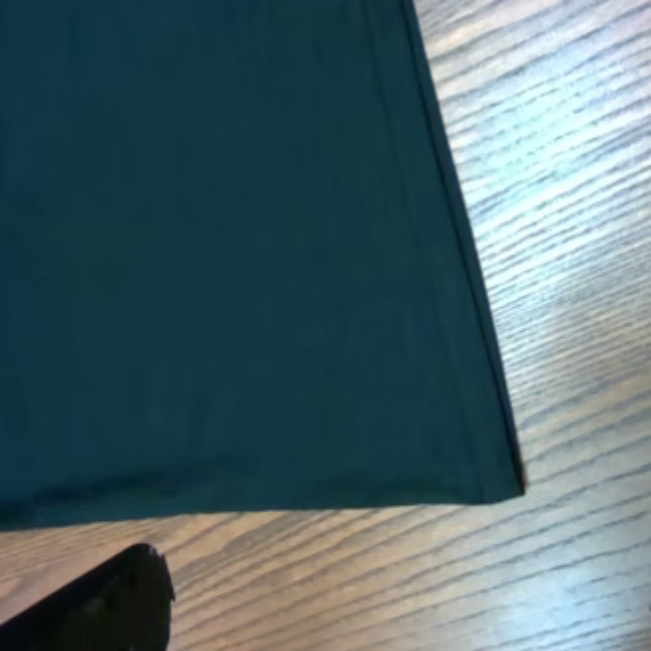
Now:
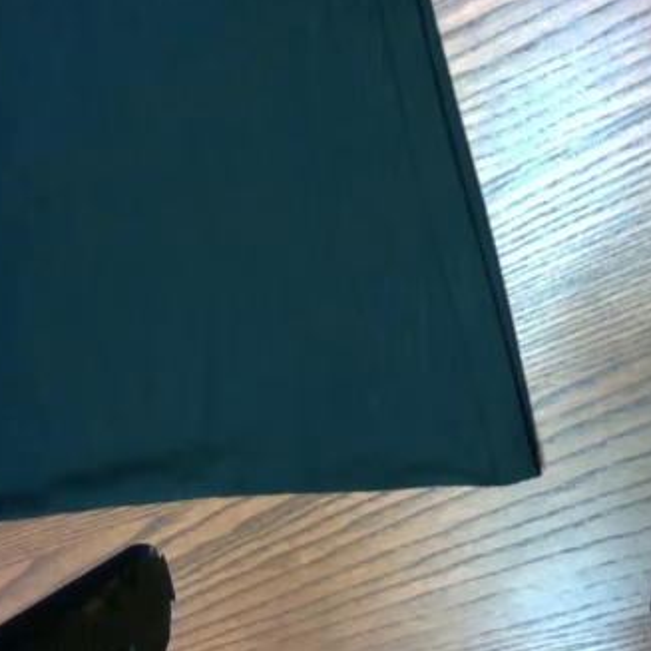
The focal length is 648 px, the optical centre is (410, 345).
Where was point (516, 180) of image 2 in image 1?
[505, 201]
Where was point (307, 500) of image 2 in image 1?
[298, 518]
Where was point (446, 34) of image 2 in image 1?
[436, 57]
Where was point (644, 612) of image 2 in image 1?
[633, 629]
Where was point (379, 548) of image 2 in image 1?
[370, 565]
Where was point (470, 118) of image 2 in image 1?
[460, 141]
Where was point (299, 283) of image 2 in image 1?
[291, 302]
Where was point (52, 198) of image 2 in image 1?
[45, 216]
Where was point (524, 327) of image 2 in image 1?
[513, 346]
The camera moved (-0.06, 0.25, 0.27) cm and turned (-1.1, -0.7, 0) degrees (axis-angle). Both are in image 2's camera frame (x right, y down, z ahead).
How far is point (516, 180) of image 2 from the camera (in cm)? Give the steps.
Same point in image 1: (505, 201)
Lens distortion: small
Corrected for the turn = (505, 201) rotated by (1.1, 0.7, 0) degrees = (514, 188)
Disparity in y = 188 − 180 = 8 px, too small to triangulate
Depth by eye ≈ 26.7 cm
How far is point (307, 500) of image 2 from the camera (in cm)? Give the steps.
Same point in image 1: (298, 518)
Lens distortion: small
Corrected for the turn = (298, 518) rotated by (1.1, 0.7, 0) degrees = (307, 504)
Disparity in y = 504 − 500 = 4 px, too small to triangulate
Depth by eye ≈ 32.8 cm
